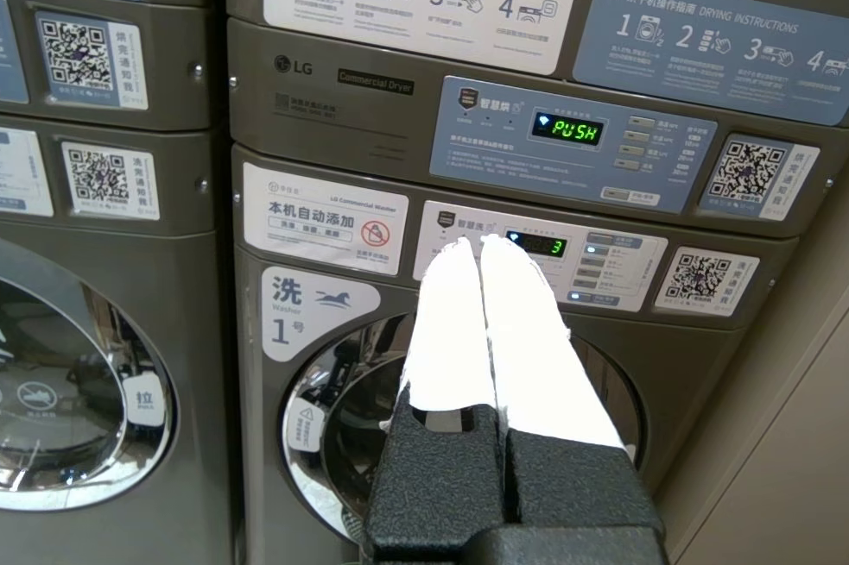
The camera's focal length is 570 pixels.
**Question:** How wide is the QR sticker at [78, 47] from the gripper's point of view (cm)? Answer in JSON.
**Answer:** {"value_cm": 6.4}

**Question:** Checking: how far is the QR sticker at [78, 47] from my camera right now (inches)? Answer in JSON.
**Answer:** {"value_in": 22.5}

